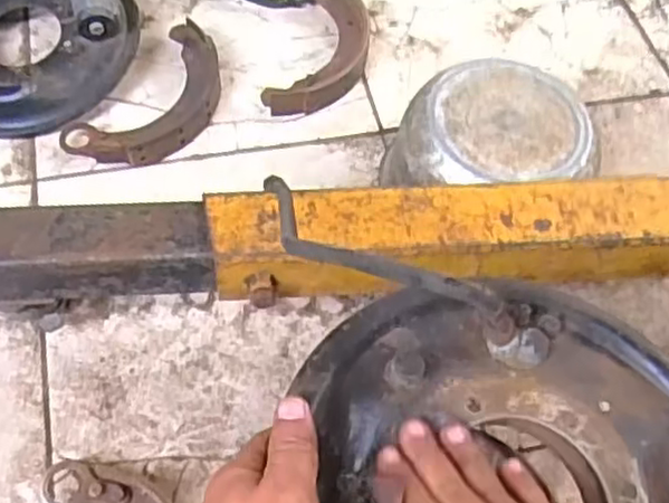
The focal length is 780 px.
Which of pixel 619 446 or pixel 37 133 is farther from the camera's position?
pixel 37 133

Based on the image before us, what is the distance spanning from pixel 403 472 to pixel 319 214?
0.307m

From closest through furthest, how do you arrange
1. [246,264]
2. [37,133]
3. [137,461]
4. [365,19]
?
[246,264]
[137,461]
[37,133]
[365,19]

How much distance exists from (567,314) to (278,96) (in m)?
0.520

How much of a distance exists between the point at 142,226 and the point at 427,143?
29.5 cm

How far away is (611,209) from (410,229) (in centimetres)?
18.2

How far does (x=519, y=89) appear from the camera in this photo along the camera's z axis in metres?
0.803

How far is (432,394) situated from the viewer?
443 mm

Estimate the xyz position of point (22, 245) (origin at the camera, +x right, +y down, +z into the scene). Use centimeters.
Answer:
(-25.3, -0.5, 62.9)

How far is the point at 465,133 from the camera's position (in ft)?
2.530

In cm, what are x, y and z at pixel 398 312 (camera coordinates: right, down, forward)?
(3.8, 3.7, 47.0)

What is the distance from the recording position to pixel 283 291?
2.241 feet

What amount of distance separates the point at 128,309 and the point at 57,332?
0.072 m

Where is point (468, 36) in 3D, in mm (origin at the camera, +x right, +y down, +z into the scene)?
(174, -279, 1013)

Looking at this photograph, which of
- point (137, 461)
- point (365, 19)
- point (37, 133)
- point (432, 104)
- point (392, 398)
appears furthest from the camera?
point (365, 19)

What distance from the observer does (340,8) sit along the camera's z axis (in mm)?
1001

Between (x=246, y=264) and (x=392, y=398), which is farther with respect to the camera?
(x=246, y=264)

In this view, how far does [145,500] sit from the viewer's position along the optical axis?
0.667m

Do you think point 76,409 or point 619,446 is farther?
point 76,409

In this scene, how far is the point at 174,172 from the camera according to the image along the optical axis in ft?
2.826

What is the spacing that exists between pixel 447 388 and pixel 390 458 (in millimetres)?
64

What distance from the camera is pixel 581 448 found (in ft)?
1.438

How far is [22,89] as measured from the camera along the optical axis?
2.842ft
